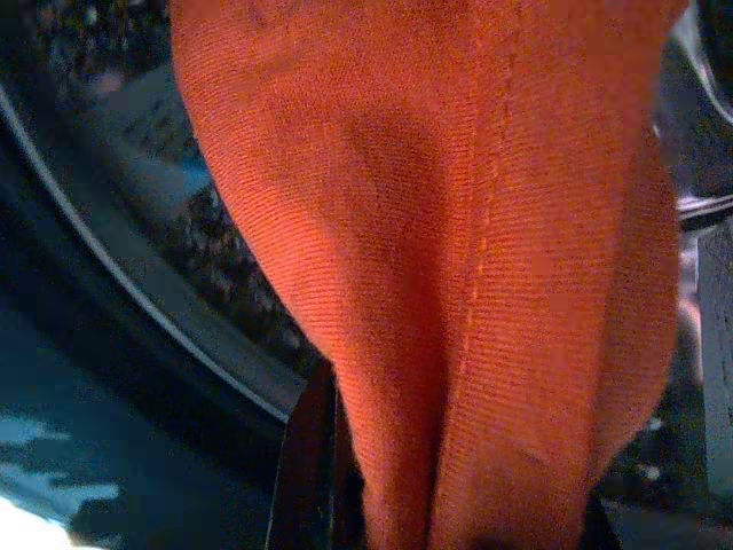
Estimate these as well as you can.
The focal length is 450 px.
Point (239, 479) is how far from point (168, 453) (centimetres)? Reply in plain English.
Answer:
Close to 3.2 cm.
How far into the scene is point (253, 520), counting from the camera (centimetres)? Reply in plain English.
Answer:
The depth is 18.4 cm.
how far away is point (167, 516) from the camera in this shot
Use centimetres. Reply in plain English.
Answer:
Looks like 16.8 cm.
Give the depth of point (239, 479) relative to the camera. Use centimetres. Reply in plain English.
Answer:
It's roughly 18.3 cm from the lens.
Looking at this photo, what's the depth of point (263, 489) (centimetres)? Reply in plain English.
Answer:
Depth: 18.8 cm.
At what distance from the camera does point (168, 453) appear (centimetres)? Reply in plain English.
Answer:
I'd say 16.8 cm.
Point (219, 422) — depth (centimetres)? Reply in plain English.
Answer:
It's 18.6 cm away.
